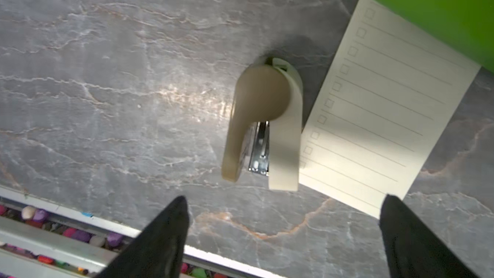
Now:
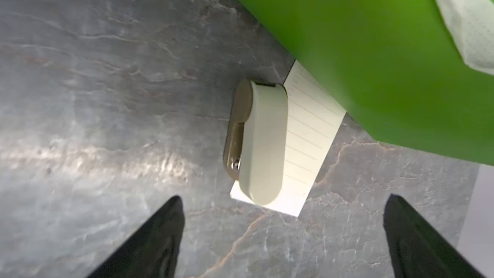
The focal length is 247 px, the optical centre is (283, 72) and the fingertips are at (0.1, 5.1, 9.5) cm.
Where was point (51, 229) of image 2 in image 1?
[149, 152]
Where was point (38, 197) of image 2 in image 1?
[137, 125]
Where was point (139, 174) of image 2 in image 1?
[202, 119]
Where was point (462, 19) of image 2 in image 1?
out of view
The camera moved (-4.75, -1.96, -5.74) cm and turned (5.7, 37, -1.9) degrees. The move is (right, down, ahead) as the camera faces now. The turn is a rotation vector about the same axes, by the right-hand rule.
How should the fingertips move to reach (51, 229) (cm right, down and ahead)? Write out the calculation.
In image 1: (149, 152)
Lens distortion: small
Without the rotation = (149, 152) rotated by (-5.7, -37, 1.9) degrees = (-304, 282)
Shift in x = -304 − 51 = -355 px
Pixels from centre = -304 − 283 = -587 px
Depth = (focal length × move right − pixels from centre × move ahead) ÷ shift = (247 × (-4.75) − (-587) × (-5.74)) ÷ (-355) = (-1173.25 − 3369.38) ÷ (-355) = -4542.63 ÷ (-355) = 12.8 cm
Right of the camera ≈ -12.1 cm
Down from the camera ≈ 7.6 cm
From the fingertips = (right, down, depth) − fingertips = (-12.1, 7.6, 12.8) − (0.1, 5.1, 9.5) = (-12.2, 2.5, 3.3) cm
Is that point where the fingertips would close? no
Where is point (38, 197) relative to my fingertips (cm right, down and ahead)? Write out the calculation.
In image 1: (137, 125)
Lens distortion: small
Without the rotation = (137, 125) rotated by (-5.7, -37, 1.9) degrees = (-352, 225)
Shift in x = -352 − 38 = -390 px
Pixels from centre = -352 − 283 = -635 px
Depth = (focal length × move right − pixels from centre × move ahead) ÷ shift = (247 × (-4.75) − (-635) × (-5.74)) ÷ (-390) = (-1173.25 − 3644.9) ÷ (-390) = -4818.15 ÷ (-390) = 12.4 cm
Right of the camera ≈ -12.4 cm
Down from the camera ≈ 5.9 cm
From the fingertips = (right, down, depth) − fingertips = (-12.4, 5.9, 12.4) − (0.1, 5.1, 9.5) = (-12.5, 0.8, 2.9) cm
Is that point where the fingertips would close? no
